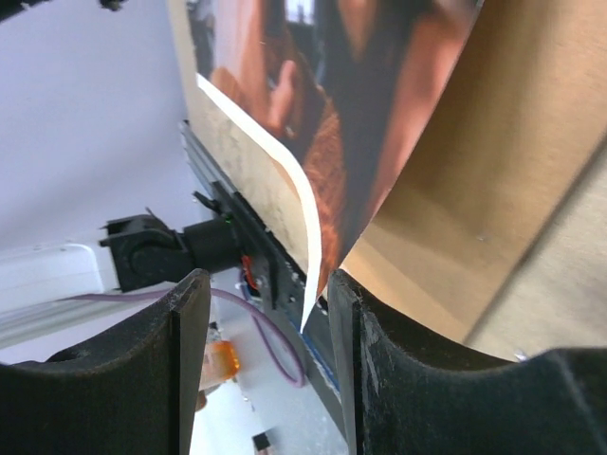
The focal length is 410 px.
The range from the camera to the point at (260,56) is 0.296 metres.
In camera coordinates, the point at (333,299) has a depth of 0.132 metres.
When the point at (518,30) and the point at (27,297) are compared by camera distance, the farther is the point at (27,297).
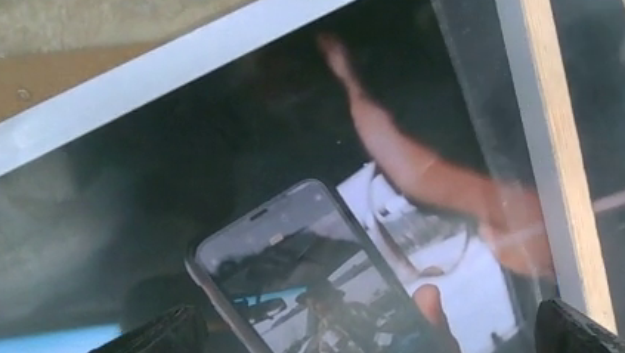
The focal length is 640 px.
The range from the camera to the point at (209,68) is 0.265 metres.
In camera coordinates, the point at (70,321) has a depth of 0.259 metres.
